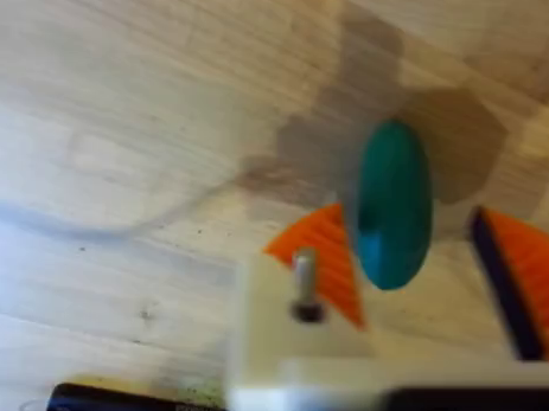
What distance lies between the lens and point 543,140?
0.185 meters

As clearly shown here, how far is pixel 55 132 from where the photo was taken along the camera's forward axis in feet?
0.598

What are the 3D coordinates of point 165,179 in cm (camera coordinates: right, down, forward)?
(-4.8, -1.2, 19.7)

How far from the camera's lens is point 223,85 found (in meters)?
0.170

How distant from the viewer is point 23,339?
0.267 meters

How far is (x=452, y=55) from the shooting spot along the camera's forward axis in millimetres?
162

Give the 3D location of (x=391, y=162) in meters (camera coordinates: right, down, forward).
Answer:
(0.051, -0.018, 0.183)

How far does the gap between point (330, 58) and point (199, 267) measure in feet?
0.417

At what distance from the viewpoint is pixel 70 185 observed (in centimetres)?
19.9

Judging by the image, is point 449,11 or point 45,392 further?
point 45,392

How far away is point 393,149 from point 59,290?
0.189m

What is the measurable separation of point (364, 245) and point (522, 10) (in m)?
0.115

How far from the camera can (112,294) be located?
0.244m

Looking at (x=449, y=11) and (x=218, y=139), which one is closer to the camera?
(x=449, y=11)

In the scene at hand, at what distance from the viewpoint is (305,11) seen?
15.3 centimetres

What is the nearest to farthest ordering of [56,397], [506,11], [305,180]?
[506,11] < [305,180] < [56,397]

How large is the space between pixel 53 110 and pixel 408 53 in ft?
0.457

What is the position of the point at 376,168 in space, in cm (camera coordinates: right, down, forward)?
(4.5, -1.6, 18.8)

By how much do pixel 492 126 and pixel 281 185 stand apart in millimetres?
96

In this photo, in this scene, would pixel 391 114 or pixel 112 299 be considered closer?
pixel 391 114

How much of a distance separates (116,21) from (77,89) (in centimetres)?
3.2

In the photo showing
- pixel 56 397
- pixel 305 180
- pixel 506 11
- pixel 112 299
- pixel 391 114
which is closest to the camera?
pixel 506 11

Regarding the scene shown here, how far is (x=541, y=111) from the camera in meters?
0.176
